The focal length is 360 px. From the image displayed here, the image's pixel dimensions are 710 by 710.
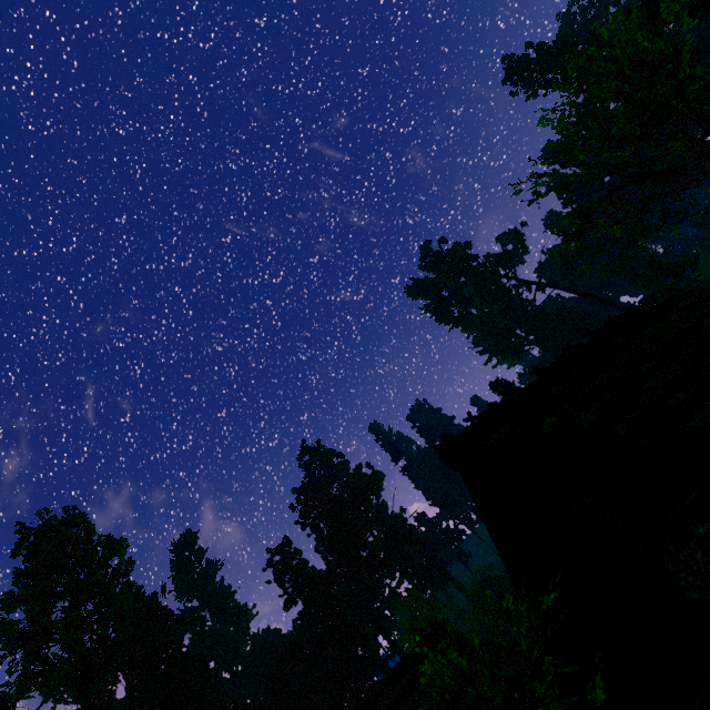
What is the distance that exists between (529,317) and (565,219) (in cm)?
6478

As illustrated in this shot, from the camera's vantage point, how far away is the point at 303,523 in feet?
211

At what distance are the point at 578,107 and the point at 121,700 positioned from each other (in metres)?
84.5

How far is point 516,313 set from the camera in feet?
262

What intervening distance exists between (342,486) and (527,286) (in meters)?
60.8

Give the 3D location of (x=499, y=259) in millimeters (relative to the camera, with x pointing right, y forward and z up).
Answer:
(31198, 76500, 20679)

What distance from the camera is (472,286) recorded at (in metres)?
79.4

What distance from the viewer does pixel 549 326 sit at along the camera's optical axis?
73062 millimetres

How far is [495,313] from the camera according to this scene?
78.2 m

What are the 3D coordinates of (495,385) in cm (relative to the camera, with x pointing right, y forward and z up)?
(2016, 5100, -438)

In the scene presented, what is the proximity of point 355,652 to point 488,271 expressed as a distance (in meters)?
70.3

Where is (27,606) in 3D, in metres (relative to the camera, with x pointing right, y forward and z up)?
(-38.50, 41.69, -29.51)

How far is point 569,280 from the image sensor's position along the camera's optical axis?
224ft

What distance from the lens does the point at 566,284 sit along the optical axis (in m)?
68.0

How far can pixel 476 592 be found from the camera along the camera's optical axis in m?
46.9

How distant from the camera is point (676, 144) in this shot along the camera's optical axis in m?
13.5
